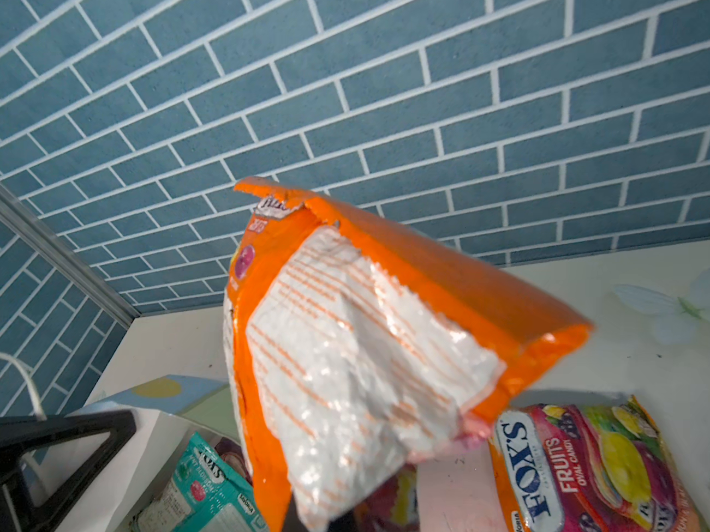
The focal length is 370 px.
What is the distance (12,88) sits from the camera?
1.487ft

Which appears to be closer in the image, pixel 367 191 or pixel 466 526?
pixel 466 526

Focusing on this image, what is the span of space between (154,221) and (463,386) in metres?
0.648

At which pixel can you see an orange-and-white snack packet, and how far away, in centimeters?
(348, 355), 7.3 centimeters

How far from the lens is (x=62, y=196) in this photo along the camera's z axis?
58.2 cm

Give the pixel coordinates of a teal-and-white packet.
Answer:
[201,514]

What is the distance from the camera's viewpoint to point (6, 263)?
0.589 metres

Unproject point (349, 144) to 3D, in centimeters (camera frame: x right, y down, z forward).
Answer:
(-0.9, -14.0, 46.2)

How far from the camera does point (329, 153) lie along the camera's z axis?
0.473 meters

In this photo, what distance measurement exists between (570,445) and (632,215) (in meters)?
0.300

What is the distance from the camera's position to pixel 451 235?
0.544m

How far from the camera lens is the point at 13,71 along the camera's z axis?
1.434ft

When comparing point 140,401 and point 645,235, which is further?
point 645,235

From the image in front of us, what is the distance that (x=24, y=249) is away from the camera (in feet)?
2.034

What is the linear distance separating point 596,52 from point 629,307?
0.850 ft

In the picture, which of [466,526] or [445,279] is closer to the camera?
[445,279]

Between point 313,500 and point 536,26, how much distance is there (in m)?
0.421

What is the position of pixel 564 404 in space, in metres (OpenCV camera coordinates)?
(0.212, 0.134, 0.405)

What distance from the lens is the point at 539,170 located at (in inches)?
18.19
